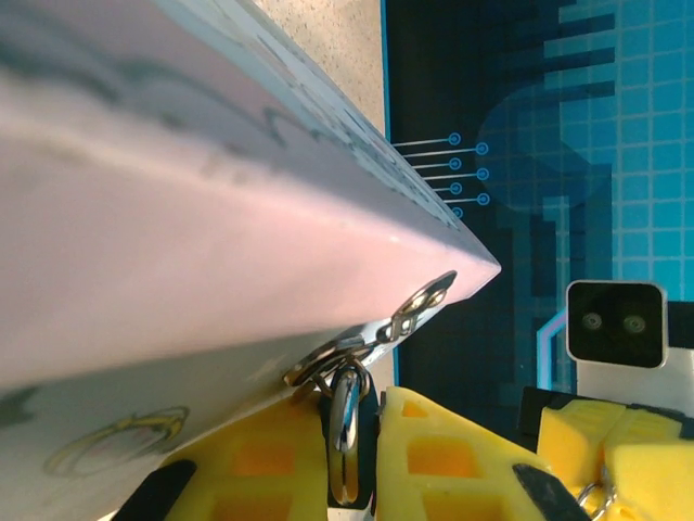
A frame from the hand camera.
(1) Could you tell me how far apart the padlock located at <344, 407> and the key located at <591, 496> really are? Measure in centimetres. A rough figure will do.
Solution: Around 11 cm.
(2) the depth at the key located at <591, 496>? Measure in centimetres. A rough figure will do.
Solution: 13 cm or so.
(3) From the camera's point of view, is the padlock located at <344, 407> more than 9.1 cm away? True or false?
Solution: False
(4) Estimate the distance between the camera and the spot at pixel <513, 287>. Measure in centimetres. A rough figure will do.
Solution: 62 cm, roughly.
